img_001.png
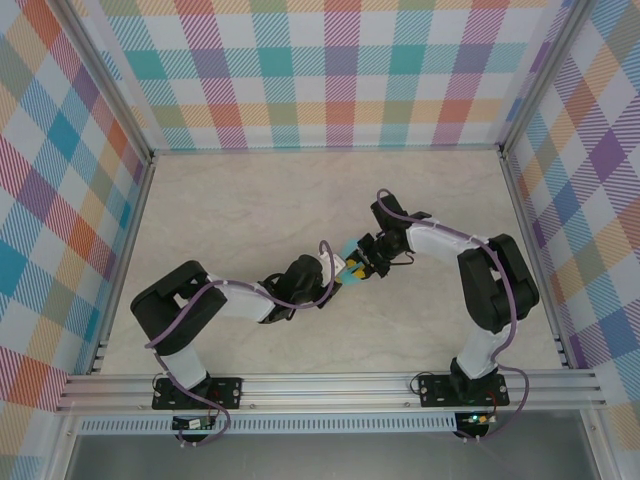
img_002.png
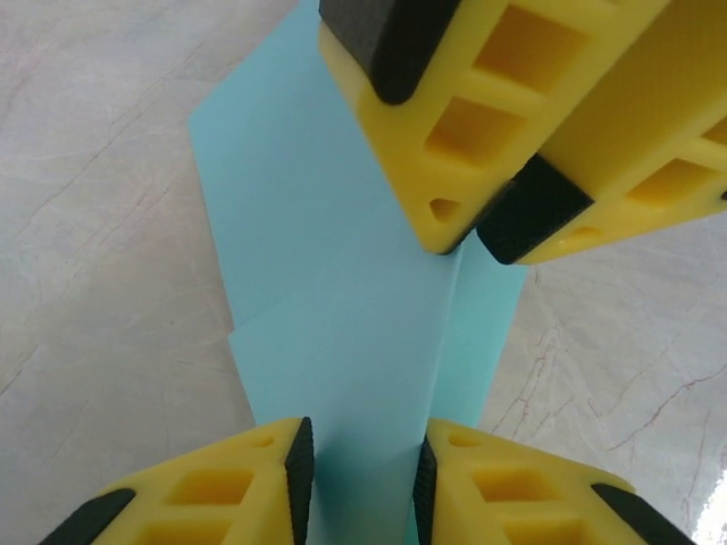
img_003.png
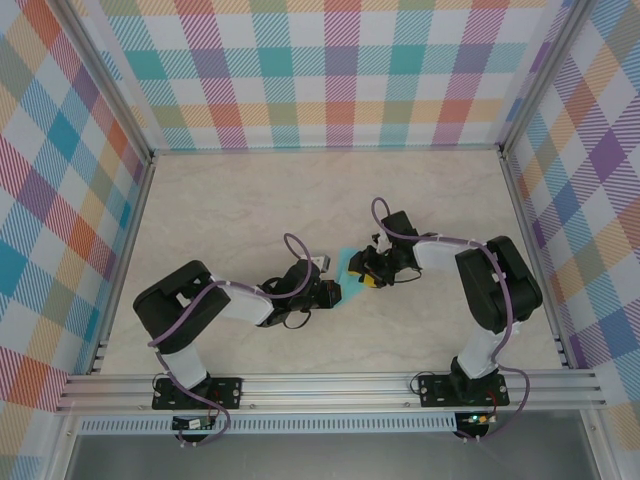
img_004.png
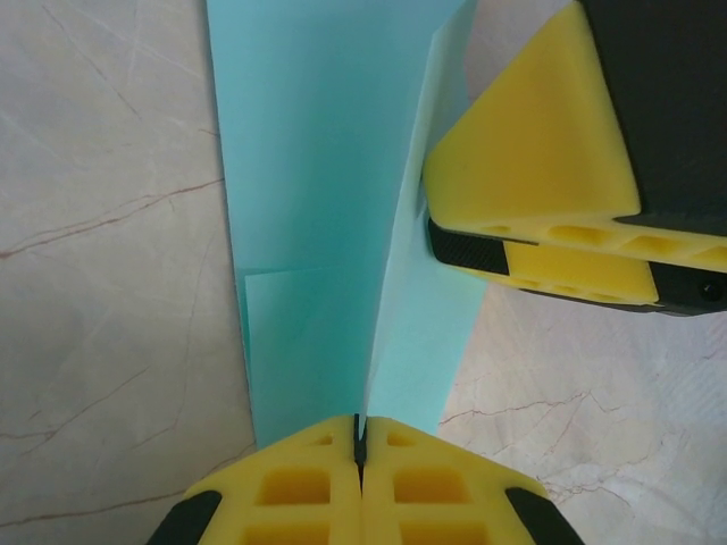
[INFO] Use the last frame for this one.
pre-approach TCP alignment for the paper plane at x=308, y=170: Left by 1 centimetre / up by 5 centimetres.
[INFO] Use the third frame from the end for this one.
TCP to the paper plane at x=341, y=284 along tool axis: 3 centimetres.
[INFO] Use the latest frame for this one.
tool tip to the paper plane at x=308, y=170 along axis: 4 centimetres.
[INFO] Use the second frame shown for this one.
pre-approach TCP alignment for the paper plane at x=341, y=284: Left by 0 centimetres / up by 2 centimetres.
